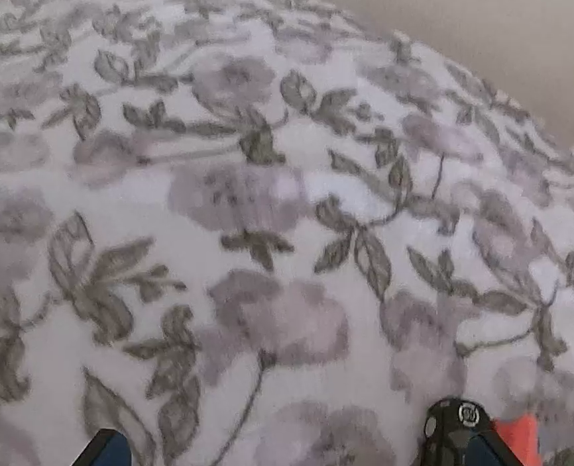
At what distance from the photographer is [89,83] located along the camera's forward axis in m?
0.268

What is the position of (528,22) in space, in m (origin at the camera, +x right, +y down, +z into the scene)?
(0.235, -0.229, 0.320)

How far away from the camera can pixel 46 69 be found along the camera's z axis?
0.908 ft

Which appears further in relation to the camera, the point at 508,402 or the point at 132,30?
the point at 132,30

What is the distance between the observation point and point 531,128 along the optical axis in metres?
0.329

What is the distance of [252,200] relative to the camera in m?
0.218

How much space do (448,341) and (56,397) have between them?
0.193 m

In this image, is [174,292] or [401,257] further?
[401,257]

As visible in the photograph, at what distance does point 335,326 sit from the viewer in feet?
0.617

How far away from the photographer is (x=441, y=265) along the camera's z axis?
8.61 inches

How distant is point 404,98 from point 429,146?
5.5 cm

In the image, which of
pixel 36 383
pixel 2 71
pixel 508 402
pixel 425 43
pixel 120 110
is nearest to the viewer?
pixel 36 383

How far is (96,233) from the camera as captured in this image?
191 millimetres

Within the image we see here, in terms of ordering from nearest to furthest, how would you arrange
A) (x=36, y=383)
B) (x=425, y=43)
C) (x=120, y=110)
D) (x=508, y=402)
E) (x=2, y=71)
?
(x=36, y=383) < (x=508, y=402) < (x=120, y=110) < (x=2, y=71) < (x=425, y=43)

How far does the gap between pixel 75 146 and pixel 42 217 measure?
0.057 metres

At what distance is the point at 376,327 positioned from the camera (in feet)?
0.625

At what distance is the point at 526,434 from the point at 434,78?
0.302 m

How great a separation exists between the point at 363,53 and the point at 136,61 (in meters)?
0.190

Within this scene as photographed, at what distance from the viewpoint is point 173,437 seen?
148 mm

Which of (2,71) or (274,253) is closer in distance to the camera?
(274,253)

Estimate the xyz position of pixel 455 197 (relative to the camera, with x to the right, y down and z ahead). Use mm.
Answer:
(108, -27, 250)

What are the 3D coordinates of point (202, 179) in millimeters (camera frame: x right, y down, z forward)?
(-45, -30, 214)

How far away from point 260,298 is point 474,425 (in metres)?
0.116
